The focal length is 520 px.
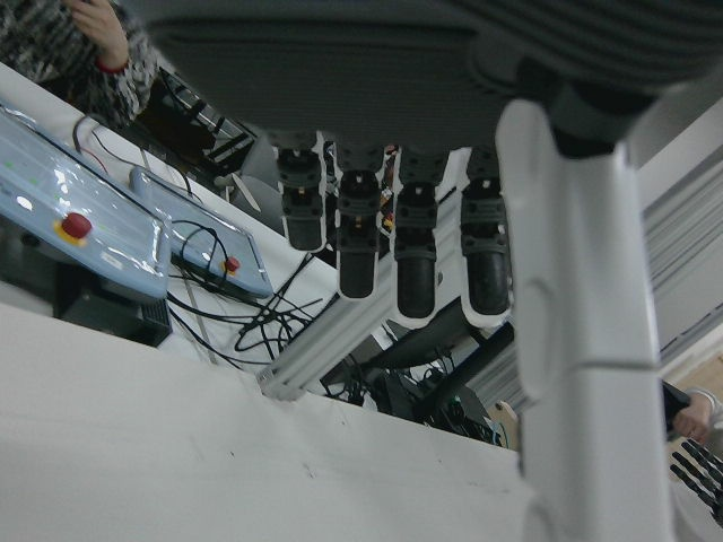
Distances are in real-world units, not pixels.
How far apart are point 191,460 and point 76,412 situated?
117 millimetres

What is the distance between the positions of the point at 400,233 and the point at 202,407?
0.429 metres

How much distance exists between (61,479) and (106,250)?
29.4cm

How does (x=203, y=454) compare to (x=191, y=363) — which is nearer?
(x=203, y=454)

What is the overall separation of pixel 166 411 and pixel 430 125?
501 millimetres

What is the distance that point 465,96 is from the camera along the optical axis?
3.38 inches

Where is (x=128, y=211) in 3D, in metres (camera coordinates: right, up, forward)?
(-0.323, 0.078, 0.718)

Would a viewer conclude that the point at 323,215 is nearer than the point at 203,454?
Yes

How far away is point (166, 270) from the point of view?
0.680 metres

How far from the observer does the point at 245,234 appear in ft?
3.994

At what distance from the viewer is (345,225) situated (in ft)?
0.737

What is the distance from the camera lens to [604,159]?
0.256 ft

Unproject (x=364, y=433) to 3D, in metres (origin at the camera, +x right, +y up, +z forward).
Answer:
(0.002, -0.261, 0.829)

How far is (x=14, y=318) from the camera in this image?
45.0cm

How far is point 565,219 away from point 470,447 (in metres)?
1.246

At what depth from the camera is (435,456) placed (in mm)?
1003

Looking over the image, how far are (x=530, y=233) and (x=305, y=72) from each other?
4.3 centimetres

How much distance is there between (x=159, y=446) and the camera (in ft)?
1.570

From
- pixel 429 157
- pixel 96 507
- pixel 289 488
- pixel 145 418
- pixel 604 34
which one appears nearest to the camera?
pixel 604 34

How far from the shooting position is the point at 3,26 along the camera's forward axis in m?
1.080

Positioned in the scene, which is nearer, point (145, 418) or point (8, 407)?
point (8, 407)

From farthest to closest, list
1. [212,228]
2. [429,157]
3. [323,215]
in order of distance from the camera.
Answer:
[212,228] > [323,215] > [429,157]

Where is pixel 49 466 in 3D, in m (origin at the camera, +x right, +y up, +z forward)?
(-0.230, -0.145, 0.382)
